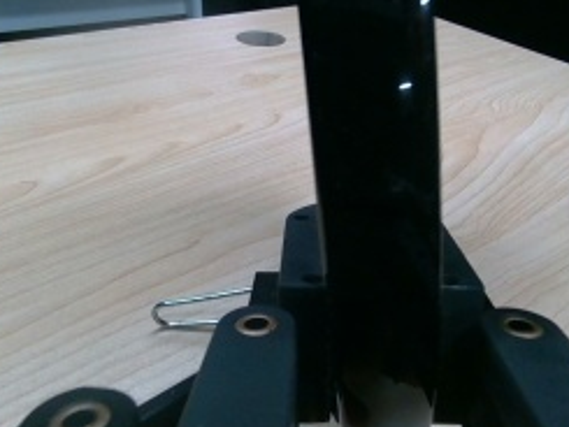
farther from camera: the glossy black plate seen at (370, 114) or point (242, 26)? Point (242, 26).
